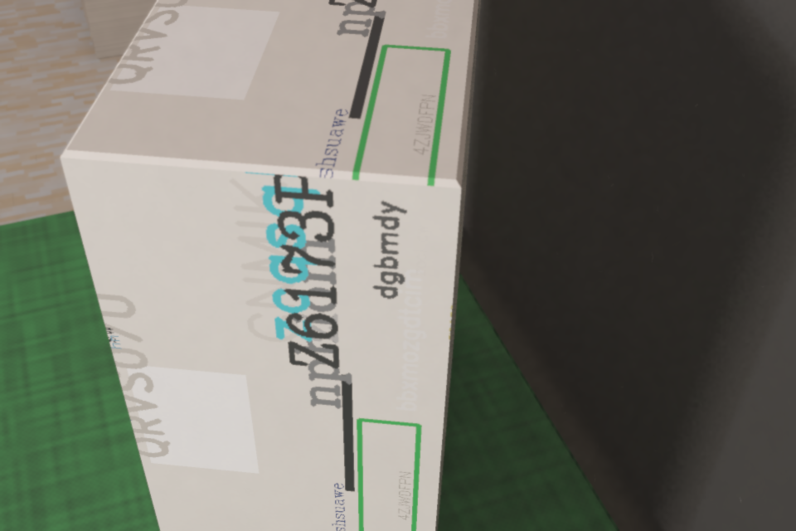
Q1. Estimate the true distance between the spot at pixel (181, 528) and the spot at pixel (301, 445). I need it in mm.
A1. From the spot at pixel (181, 528) to the spot at pixel (301, 445) it is 41 mm.

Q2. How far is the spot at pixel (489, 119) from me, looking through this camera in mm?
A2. The distance between the lens and the spot at pixel (489, 119) is 405 mm.

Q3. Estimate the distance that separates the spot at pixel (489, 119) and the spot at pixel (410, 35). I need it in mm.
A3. distance from the spot at pixel (489, 119) to the spot at pixel (410, 35) is roughly 249 mm

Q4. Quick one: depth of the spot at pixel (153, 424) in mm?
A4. The camera's distance to the spot at pixel (153, 424) comes out to 174 mm.

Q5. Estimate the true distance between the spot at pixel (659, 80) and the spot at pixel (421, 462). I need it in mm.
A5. From the spot at pixel (659, 80) to the spot at pixel (421, 462) it is 157 mm.

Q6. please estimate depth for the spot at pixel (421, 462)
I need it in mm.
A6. From the viewpoint of this photo, the spot at pixel (421, 462) is 173 mm away.

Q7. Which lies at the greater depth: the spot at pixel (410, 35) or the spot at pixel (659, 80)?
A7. Of the pair the spot at pixel (410, 35) and the spot at pixel (659, 80), the one farther out is the spot at pixel (659, 80).

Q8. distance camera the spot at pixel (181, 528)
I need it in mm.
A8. The picture puts the spot at pixel (181, 528) at a depth of 196 mm.

